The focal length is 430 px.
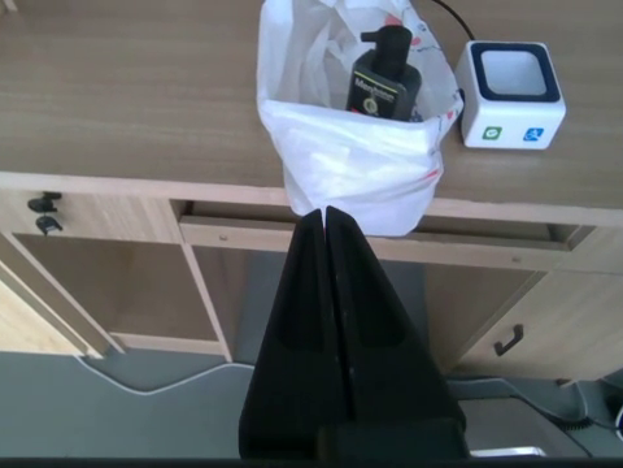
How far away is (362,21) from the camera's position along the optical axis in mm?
546

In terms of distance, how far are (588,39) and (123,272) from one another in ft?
3.158

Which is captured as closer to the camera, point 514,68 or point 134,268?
point 514,68

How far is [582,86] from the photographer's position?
568 millimetres

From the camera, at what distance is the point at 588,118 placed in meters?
0.532

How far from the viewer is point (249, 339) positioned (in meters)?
1.039

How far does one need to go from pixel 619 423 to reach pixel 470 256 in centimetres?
76.0

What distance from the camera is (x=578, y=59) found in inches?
23.61

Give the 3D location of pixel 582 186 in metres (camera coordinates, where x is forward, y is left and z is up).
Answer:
(0.468, -0.285, 0.050)

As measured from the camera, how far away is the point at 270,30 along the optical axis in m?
0.476

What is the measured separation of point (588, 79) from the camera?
22.66 inches

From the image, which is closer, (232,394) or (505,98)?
(505,98)

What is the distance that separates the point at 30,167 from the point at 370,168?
0.357 meters

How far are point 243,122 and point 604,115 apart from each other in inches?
17.15

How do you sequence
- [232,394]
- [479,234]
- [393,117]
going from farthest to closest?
[232,394] → [479,234] → [393,117]

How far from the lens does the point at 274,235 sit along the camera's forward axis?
20.55 inches

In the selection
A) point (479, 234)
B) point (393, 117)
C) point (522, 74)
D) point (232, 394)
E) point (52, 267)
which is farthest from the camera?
point (232, 394)

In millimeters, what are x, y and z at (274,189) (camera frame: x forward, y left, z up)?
(432, 39, 45)

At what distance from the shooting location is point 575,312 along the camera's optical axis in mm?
667

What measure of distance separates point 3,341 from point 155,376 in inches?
13.05

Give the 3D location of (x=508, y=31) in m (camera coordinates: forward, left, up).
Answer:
(0.622, -0.277, 0.286)

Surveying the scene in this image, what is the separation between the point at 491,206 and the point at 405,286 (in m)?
0.732

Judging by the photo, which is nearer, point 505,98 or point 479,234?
point 505,98
